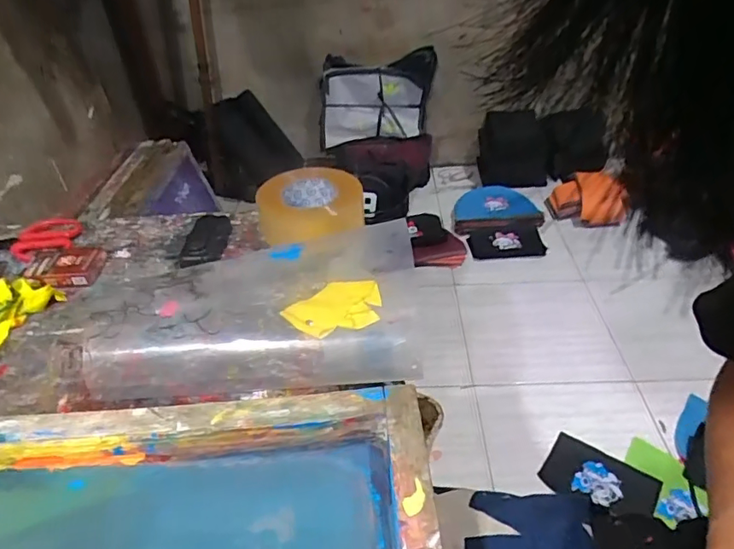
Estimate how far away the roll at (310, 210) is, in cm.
70.3
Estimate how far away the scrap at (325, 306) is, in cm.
61.6
